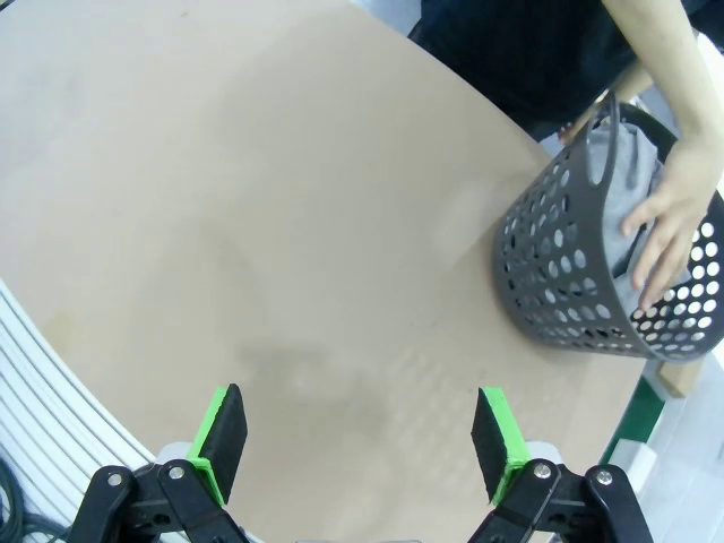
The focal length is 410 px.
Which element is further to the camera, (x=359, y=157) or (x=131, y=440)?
(x=359, y=157)

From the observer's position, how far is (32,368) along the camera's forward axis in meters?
0.331

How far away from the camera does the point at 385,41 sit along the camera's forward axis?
0.498 metres

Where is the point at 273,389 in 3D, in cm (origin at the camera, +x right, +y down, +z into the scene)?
(-8.7, 10.5, 38.7)

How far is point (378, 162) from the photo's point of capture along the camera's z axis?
0.457 metres

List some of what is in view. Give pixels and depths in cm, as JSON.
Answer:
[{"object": "light grey jersey training pants", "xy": [636, 170], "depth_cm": 30.0}]

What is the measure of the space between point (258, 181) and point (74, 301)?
239mm

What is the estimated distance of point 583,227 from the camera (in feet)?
0.918

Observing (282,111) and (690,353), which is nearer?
(690,353)

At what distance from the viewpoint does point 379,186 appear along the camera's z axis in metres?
0.451

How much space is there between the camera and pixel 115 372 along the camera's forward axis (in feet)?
1.162

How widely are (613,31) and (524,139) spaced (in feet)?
0.684

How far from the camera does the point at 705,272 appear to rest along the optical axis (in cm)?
32.9

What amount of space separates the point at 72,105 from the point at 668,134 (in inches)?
26.78

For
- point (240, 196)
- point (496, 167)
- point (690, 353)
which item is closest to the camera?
point (690, 353)

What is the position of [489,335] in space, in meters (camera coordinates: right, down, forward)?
(0.143, 0.060, 0.445)

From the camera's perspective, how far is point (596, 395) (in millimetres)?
464

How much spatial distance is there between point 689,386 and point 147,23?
76.95 inches
